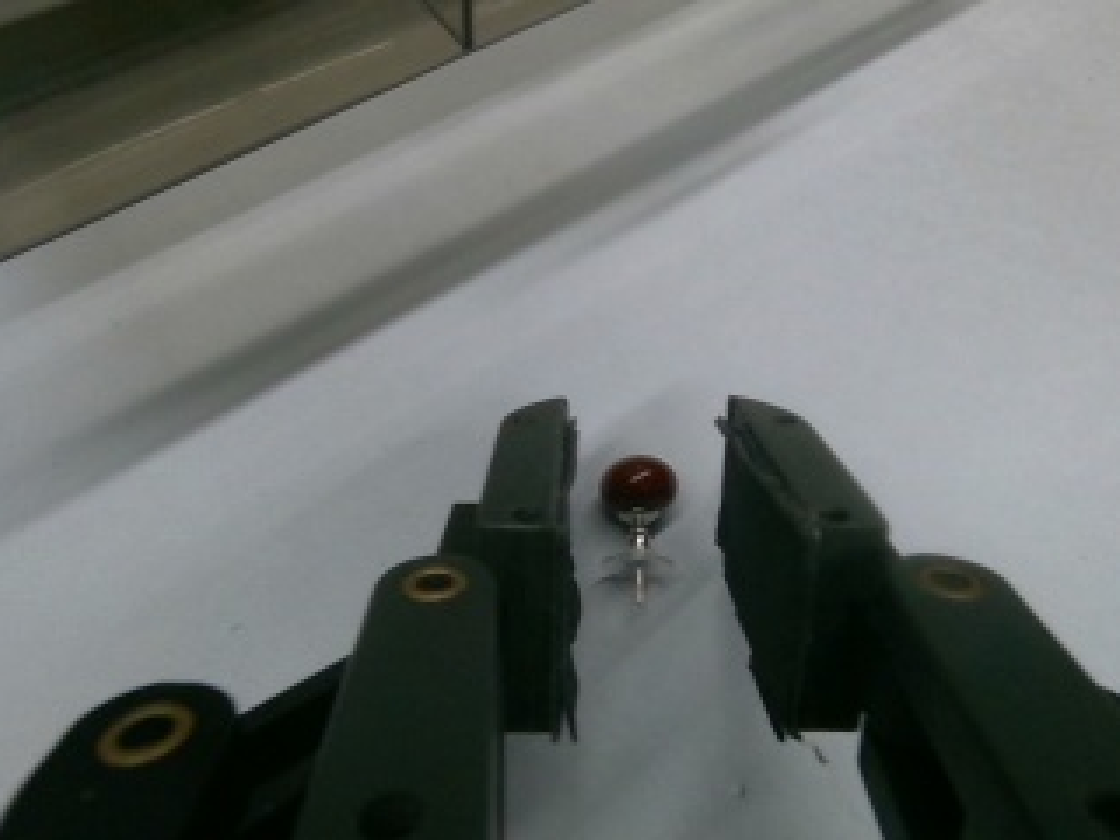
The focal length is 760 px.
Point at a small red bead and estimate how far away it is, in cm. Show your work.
Pixel: (638, 484)
Endpoints: (603, 483), (677, 483)
Size in pixels = 677 - 603 = 74 px
Physical size ~ 1.1 cm
Distance = focal length * physical size / size in pixels = 760 * 1.1 / 74 = 11.3 cm
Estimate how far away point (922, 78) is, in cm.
16.6
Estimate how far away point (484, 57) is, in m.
0.16
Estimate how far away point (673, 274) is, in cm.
13.9
